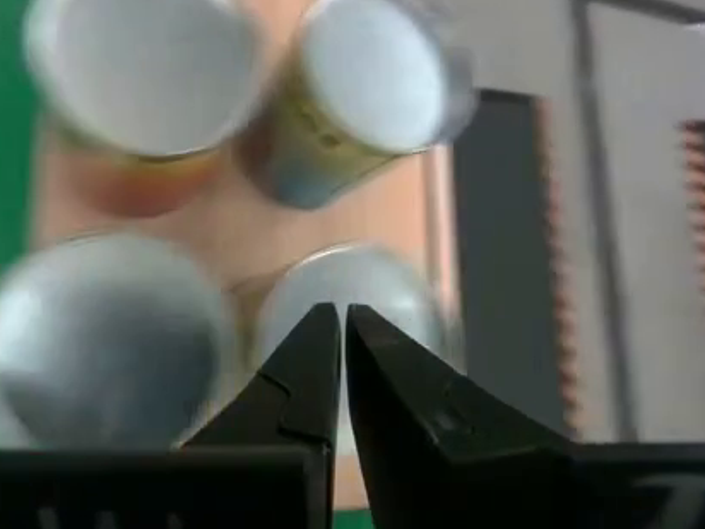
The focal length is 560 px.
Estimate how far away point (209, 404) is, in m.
0.154
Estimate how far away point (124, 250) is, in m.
0.155
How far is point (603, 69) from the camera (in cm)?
159.4
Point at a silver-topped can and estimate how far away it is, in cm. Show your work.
Location: (373, 100)
Endpoints: (306, 10), (385, 164)
Span in the image = √((385 - 306)² + (164 - 10)²) = 173 px
True span ≈ 6.0 cm
Depth = focal length × true span / span in the image = 560 × 6.0 / 173 = 19.4 cm
